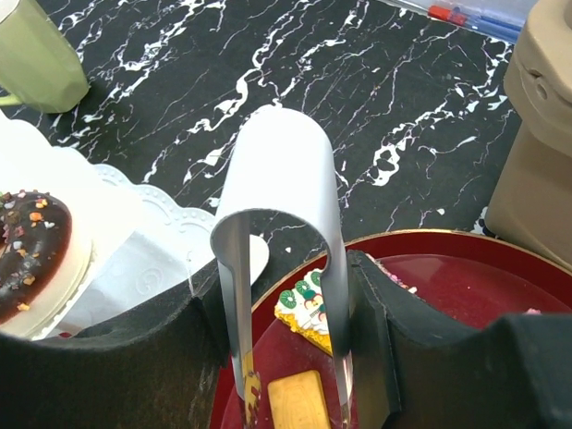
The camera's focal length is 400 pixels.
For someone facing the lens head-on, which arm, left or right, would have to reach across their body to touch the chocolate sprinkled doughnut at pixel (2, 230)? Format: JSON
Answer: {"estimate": "left"}
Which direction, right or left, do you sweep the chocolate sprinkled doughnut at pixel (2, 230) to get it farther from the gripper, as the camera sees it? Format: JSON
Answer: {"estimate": "left"}
